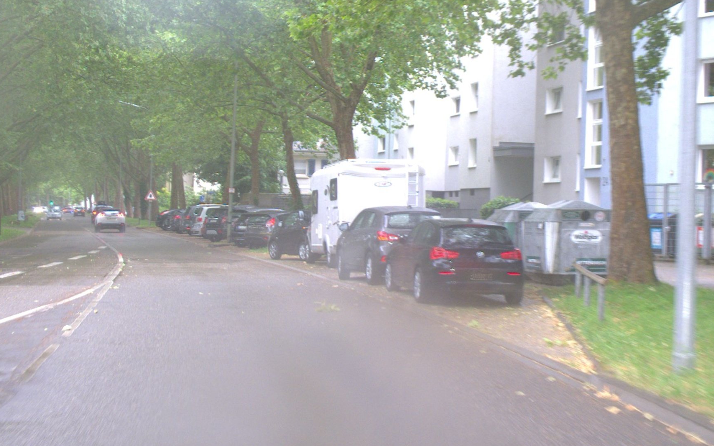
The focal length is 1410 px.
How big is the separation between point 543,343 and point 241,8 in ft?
114

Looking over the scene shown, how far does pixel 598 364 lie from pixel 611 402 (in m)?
2.43

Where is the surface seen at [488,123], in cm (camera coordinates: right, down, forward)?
(652, -487, 6957)

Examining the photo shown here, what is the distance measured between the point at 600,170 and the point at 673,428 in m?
40.7

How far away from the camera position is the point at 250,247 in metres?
48.1

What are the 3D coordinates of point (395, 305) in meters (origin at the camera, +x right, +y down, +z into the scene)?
(0.58, 1.24, 21.17)

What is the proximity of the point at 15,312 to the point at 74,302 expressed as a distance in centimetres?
162

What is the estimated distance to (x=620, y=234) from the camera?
26.1 metres

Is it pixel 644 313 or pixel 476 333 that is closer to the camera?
pixel 476 333

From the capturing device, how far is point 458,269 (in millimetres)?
22771

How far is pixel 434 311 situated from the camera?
20.4 metres

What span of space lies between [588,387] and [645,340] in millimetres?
2976

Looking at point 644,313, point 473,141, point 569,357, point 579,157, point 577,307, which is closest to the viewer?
point 569,357

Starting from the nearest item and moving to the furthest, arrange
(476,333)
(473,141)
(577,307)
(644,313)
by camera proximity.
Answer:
(476,333)
(644,313)
(577,307)
(473,141)

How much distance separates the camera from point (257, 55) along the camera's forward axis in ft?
175

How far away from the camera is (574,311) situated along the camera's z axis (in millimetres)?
19684

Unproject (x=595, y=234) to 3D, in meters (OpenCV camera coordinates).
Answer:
(4.40, 0.21, 26.02)

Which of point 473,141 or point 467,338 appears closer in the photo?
point 467,338

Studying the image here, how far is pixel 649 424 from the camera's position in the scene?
32.8 feet

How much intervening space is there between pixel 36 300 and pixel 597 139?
3226cm

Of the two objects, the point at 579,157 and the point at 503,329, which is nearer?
the point at 503,329

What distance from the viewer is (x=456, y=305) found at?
22.0 metres

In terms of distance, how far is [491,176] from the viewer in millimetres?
68982
